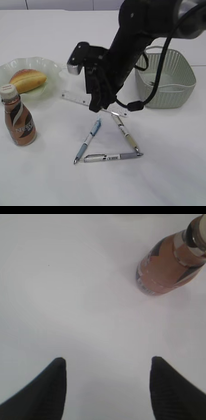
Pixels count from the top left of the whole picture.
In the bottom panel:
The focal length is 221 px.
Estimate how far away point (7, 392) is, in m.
0.274
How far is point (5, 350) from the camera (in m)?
0.279
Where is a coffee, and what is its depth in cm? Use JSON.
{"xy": [177, 256], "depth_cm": 20.9}
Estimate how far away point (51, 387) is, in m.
0.091
